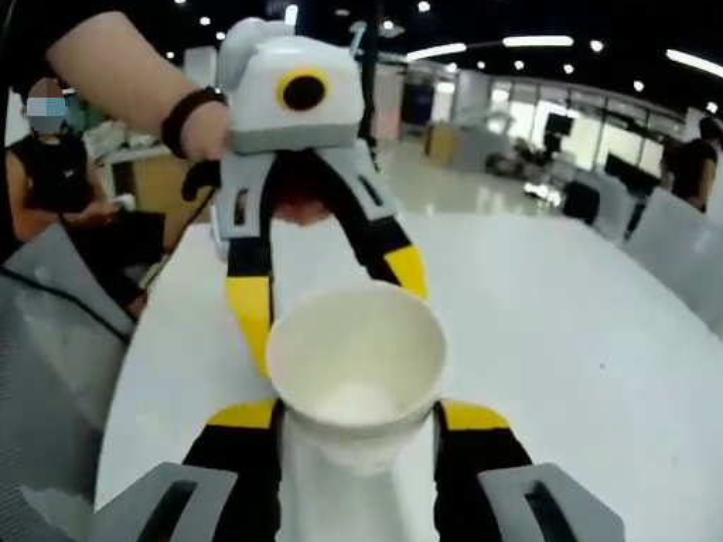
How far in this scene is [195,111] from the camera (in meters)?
0.191

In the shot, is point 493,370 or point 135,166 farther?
point 135,166

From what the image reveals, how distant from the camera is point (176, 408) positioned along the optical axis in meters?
0.219

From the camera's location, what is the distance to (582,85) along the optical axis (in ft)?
10.703

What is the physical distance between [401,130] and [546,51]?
3150 mm

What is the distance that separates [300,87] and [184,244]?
18.02 inches

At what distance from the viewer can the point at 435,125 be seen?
4495 mm

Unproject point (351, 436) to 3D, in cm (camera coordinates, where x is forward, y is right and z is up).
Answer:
(8.9, -0.3, -5.5)

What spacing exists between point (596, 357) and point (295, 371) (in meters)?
0.418

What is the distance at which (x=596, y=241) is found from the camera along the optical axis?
73.2 cm

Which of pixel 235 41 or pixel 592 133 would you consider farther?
pixel 592 133

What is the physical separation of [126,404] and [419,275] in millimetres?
294

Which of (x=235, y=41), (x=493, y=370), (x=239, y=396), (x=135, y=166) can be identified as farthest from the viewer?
(x=135, y=166)

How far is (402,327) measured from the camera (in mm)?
136

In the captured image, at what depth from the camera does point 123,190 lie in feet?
4.828

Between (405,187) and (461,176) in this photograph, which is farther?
(461,176)

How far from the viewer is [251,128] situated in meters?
0.142

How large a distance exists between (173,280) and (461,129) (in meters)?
5.027

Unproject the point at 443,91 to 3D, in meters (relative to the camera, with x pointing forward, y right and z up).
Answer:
(4.656, 1.519, 3.287)

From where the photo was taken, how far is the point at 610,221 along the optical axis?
4.666ft

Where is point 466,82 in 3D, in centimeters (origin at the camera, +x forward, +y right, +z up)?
(452.1, 195.2, 346.9)

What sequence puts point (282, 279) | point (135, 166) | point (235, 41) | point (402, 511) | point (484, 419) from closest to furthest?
point (484, 419) → point (235, 41) → point (402, 511) → point (282, 279) → point (135, 166)

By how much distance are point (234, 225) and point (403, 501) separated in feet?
0.735
